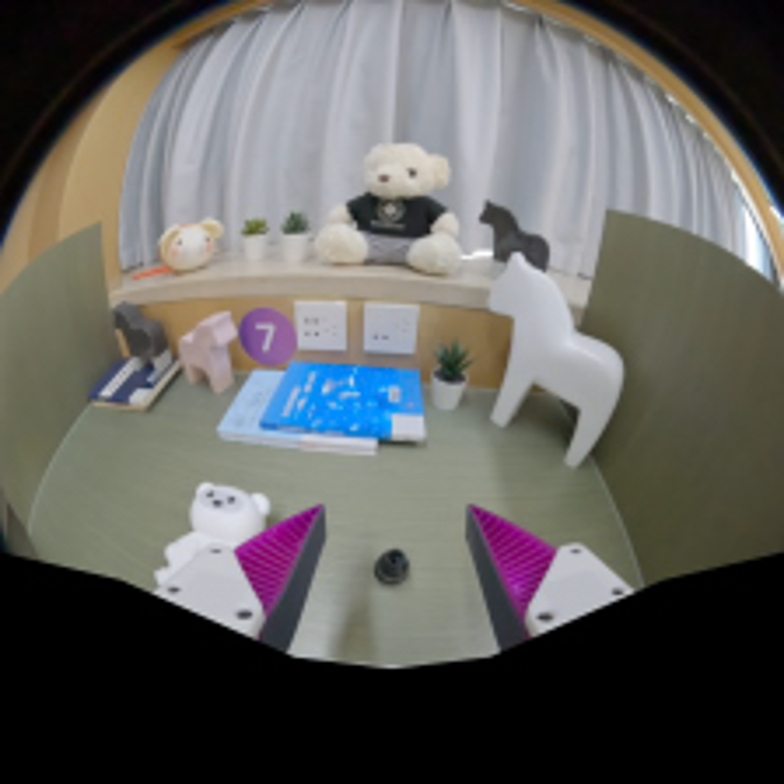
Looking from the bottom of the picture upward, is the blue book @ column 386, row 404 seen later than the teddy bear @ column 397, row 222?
No
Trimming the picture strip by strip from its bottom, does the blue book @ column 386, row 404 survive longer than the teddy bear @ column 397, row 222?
No
